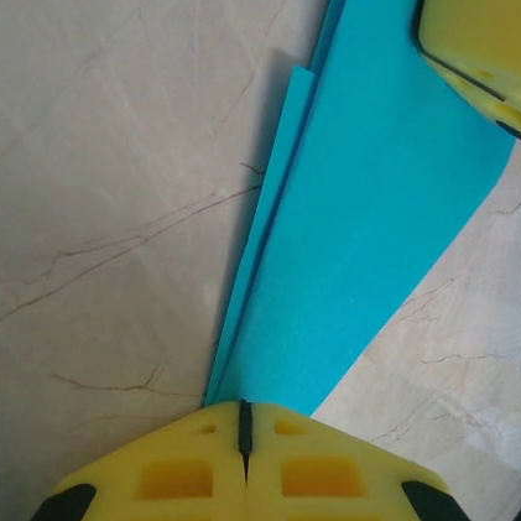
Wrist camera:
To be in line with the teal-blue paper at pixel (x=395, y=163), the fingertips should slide 0.033 m to the right.
